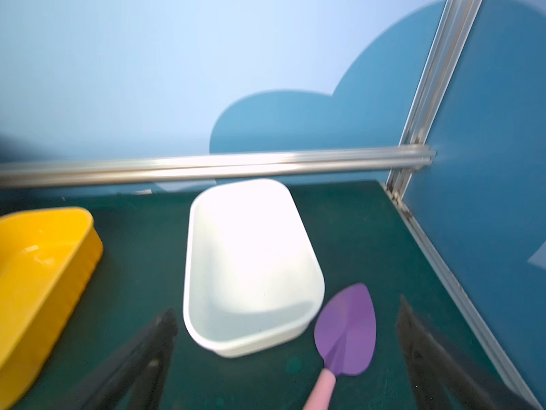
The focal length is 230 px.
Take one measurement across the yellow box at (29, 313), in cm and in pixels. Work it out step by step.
True span ≈ 23.9 cm
Edge pixels: (29, 211), (29, 386)
Apparent span = 386 - 211 = 175 px
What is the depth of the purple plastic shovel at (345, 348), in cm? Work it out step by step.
True span ≈ 7.0 cm
Edge pixels: (316, 344), (373, 352)
Apparent span = √((373 - 316)² + (352 - 344)²) = 58 px
Depth = focal length · true span / apparent span = 230 · 7.0 / 58 = 27.8 cm
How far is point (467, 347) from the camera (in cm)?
29.3
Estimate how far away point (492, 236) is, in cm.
34.1
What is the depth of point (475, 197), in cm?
36.6
